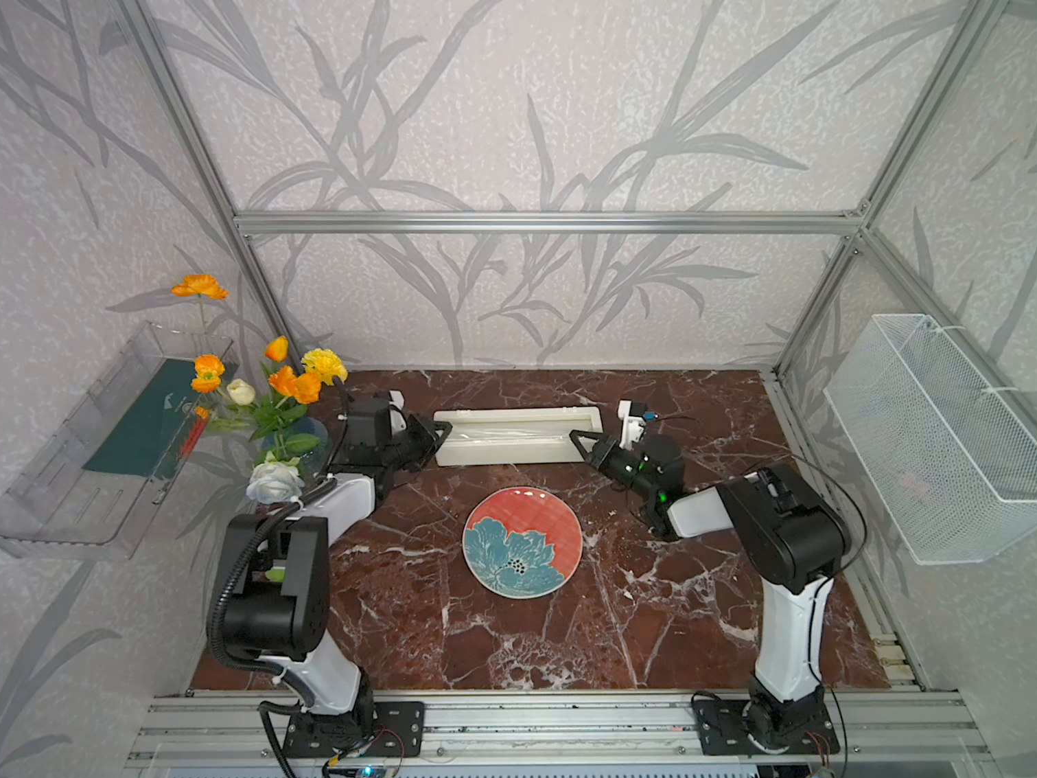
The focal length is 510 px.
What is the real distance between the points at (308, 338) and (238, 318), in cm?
19.1
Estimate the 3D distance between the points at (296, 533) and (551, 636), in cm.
51.1
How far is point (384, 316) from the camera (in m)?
1.150
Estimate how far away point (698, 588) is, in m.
0.893
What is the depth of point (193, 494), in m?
0.883
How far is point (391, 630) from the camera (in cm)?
84.8
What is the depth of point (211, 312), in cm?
94.0
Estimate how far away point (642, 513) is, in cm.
81.4
